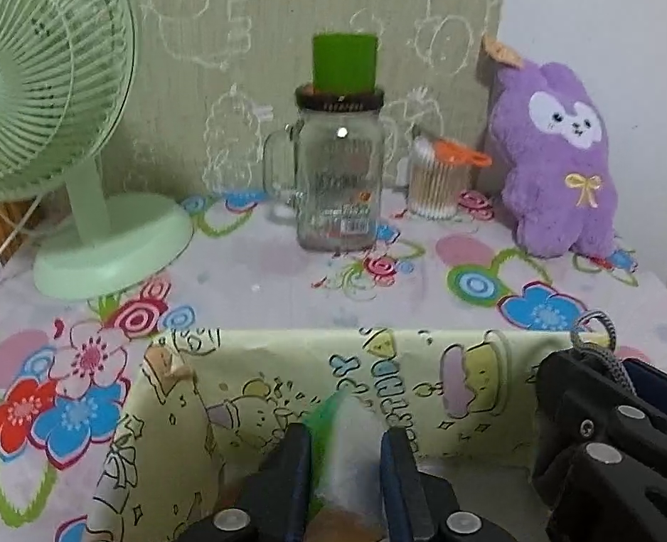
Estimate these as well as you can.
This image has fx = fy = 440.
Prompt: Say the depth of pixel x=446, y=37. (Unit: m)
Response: about 0.416 meters

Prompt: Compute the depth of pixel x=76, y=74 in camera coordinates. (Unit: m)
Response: about 0.218 meters

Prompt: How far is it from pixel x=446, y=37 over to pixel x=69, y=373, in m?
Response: about 0.473 meters

